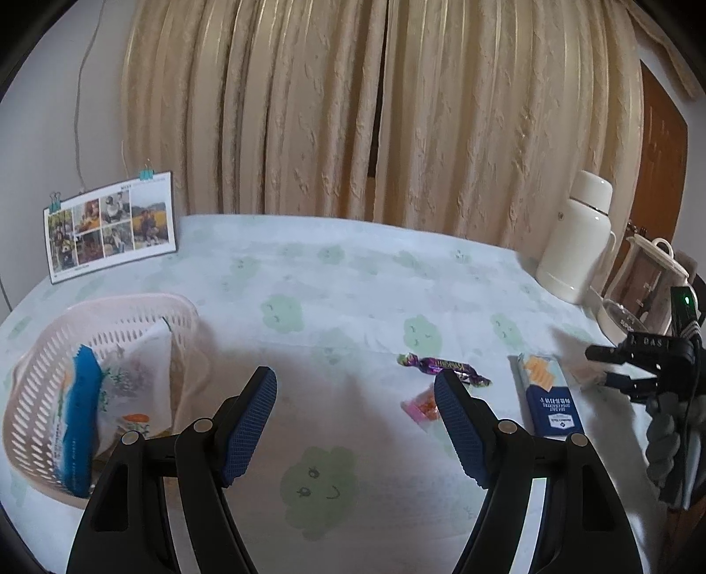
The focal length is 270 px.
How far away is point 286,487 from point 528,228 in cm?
115.7

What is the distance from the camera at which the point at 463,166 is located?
78.7 centimetres

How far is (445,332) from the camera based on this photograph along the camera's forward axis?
29.1cm

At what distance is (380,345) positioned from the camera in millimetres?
263

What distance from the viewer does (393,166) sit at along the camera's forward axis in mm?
824

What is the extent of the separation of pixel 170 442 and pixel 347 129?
2.890 ft

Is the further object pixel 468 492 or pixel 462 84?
pixel 462 84

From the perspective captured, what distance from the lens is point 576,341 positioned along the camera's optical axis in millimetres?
293

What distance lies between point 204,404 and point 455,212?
3.054 feet

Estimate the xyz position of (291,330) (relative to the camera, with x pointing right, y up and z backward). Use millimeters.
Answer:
(-63, -31, -268)

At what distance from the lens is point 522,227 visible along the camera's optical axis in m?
0.902

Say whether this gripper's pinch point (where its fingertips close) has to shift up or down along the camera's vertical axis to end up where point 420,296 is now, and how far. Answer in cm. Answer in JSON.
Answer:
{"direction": "up", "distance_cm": 3.8}

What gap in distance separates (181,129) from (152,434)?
0.992 m

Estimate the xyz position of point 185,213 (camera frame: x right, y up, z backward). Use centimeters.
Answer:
(-63.5, 32.5, -85.1)

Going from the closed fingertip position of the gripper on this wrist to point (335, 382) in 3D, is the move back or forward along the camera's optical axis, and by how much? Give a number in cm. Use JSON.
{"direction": "forward", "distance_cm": 8.8}

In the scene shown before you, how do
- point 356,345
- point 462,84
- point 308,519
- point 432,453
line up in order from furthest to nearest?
point 462,84 > point 356,345 > point 432,453 > point 308,519

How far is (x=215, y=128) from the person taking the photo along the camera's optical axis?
68.7 cm

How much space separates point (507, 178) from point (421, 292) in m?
0.796

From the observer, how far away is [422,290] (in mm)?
361

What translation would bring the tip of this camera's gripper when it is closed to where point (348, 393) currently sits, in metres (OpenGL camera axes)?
(-0.004, -0.041, -0.080)

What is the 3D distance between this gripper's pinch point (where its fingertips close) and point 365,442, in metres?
0.080

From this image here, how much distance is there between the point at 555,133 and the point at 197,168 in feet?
4.441

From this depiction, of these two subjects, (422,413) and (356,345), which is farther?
(356,345)

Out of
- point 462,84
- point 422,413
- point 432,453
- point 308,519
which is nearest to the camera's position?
point 308,519

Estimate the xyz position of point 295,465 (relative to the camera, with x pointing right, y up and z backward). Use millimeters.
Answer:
(-38, -109, -152)

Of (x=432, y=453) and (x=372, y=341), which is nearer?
(x=432, y=453)

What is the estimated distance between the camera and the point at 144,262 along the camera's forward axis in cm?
34.9
